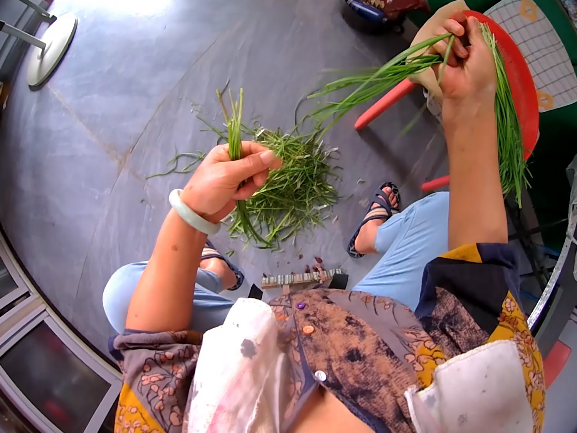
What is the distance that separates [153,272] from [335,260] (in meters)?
0.61

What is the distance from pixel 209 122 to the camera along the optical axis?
0.65 metres

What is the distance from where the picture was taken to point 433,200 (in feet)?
1.11

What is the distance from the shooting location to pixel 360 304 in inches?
10.97

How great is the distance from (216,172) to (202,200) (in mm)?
34

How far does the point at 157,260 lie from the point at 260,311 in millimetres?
142

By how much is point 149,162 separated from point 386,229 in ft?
2.33

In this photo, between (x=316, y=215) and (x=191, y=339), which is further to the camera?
(x=316, y=215)

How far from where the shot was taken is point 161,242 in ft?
0.83

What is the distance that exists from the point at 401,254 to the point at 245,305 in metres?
0.28

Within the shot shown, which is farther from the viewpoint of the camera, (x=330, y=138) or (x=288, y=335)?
(x=330, y=138)

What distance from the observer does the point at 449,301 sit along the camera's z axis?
0.736 feet

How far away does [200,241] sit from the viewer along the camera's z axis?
0.915 feet

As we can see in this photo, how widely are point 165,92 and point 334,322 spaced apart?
77.8 centimetres

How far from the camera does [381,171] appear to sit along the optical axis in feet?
2.37

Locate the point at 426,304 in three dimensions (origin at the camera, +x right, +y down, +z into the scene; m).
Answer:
(0.186, 0.118, 0.264)

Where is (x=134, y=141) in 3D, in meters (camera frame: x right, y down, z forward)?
(-0.509, -0.248, 0.635)

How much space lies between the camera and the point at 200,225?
0.26 m

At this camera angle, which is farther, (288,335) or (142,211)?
(142,211)

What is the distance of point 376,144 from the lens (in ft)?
2.30

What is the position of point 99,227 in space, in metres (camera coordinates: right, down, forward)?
(-0.693, 0.042, 0.665)
